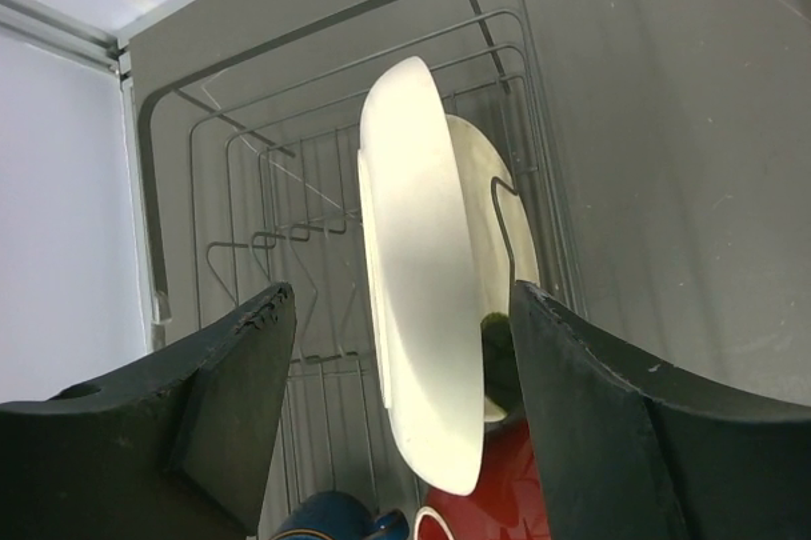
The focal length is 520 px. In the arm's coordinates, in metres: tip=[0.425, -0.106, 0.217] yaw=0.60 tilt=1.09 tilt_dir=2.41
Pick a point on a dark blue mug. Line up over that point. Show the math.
Dark blue mug: pixel (330, 519)
Spot straight below the gripper: (437, 297)
Error right in the picture ≈ -0.116 m
Error up in the picture ≈ -0.124 m
Picture right, in the arm's axes = (cos(yaw), sin(yaw)) = (cos(0.60), sin(0.60)) = (0.825, 0.565)
Picture up, in the arm's axes = (-sin(yaw), cos(yaw)) = (-0.565, 0.825)
Move = error right * picture right + error up * picture up = -0.116 * (0.825, 0.565) + (-0.124) * (-0.565, 0.825) = (-0.026, -0.168) m
Target = tip + move = (0.425, -0.106) + (-0.026, -0.168) = (0.399, -0.274) m
Length of the move = sqrt((-0.026)^2 + (-0.168)^2) = 0.170 m
Lined up already (within 0.02 m)? 0.170 >= 0.02, so no
